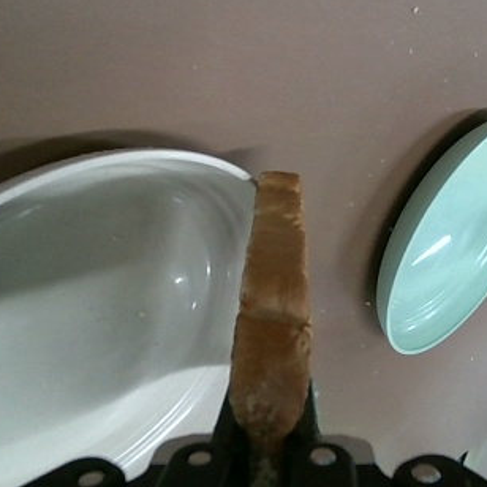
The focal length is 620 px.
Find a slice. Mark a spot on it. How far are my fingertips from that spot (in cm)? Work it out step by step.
Where the fingertips would meet: at (272, 409), depth ≈ 16.4 cm
Slice: at (274, 321), depth ≈ 13.7 cm
Ahead = object depth - fingertip depth = 13.7 - 16.4 = -2.7 cm
Right of the fingertips ≈ 0.2 cm
Down from the fingertips ≈ -3.0 cm
Distance = √(ahead² + right² + down²) = √((-2.7)² + 0.2² + (-3.0)²) = 4.0 cm
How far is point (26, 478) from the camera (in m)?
0.255
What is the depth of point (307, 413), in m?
0.140
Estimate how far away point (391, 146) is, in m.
0.362
